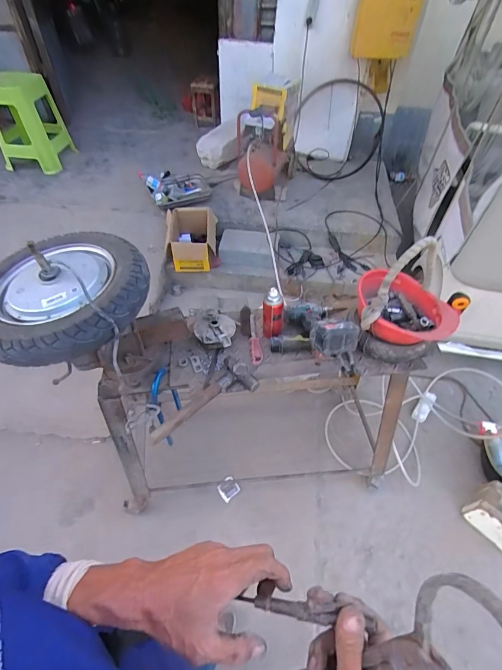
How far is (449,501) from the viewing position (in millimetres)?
1597

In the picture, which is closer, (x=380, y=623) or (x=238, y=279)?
(x=380, y=623)

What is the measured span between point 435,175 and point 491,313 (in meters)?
1.19

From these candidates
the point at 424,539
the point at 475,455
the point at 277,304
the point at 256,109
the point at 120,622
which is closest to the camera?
the point at 120,622

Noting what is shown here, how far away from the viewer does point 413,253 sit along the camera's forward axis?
0.87 meters

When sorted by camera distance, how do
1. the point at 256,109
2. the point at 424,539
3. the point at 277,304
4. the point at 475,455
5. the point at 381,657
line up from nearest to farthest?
the point at 381,657
the point at 277,304
the point at 424,539
the point at 475,455
the point at 256,109

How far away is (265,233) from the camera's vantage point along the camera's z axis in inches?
83.41

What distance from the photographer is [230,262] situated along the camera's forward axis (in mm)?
2094

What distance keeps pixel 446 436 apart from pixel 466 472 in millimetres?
179

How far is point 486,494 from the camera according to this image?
141.0 centimetres

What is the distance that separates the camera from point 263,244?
205.2 centimetres

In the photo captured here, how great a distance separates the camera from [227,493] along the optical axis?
1542 mm

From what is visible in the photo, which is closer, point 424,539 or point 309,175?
point 424,539

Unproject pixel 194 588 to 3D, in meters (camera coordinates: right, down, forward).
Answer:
(-0.055, 0.246, 0.339)

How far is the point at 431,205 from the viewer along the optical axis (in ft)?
7.49

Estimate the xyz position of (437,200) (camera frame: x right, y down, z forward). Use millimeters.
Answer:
(1175, -845, 2196)

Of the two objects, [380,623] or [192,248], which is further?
[192,248]

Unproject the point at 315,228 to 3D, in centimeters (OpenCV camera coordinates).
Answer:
(40.7, -67.0, 219.7)

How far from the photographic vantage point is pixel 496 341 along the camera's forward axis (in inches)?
70.89

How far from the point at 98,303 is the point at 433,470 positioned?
1.69 meters

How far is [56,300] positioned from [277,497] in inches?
49.16

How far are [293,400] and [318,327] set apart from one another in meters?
0.99

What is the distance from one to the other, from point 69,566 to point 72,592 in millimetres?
32
